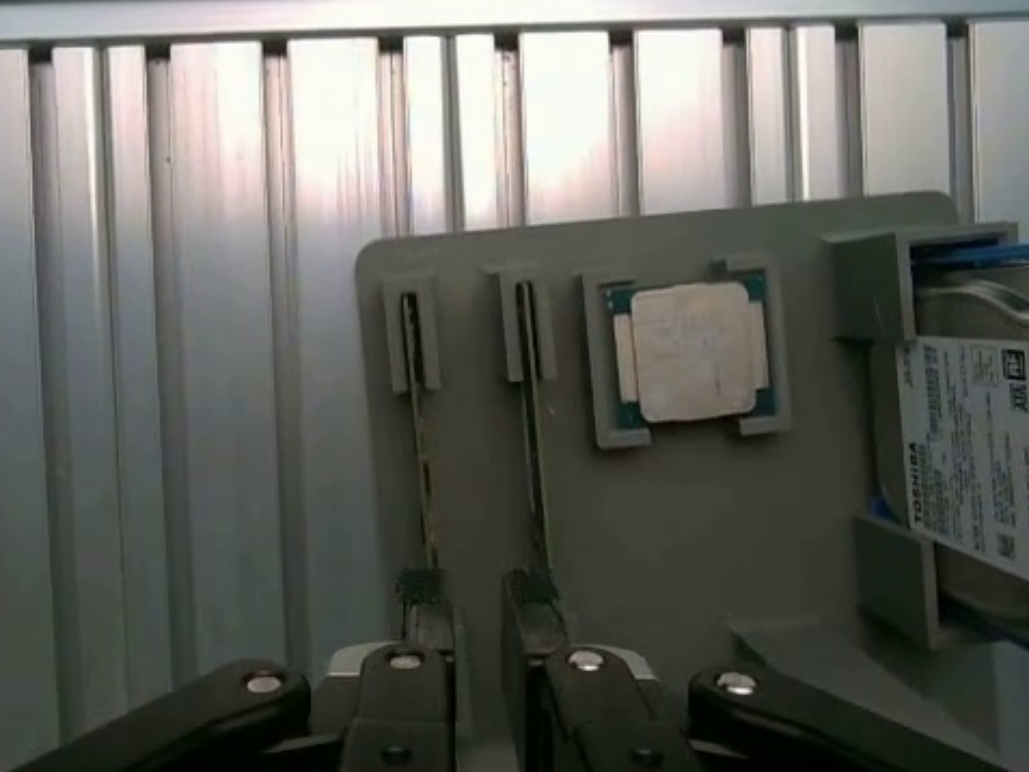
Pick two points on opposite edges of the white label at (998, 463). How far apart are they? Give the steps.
Physical size ≈ 6.3 cm
Edge pixels: (989, 339), (1006, 573)
Apparent size = √((1006 − 989)² + (573 − 339)²) = 235 px
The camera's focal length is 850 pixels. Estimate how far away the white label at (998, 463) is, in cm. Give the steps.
Distance = focal length × physical size ÷ apparent size = 850 × 6.3 ÷ 235 = 22.8 cm
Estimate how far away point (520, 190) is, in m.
0.29
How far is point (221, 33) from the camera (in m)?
0.29
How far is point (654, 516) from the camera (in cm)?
28.6
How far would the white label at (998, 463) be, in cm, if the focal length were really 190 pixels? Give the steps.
Distance = focal length × physical size ÷ apparent size = 190 × 6.3 ÷ 235 = 5.1 cm
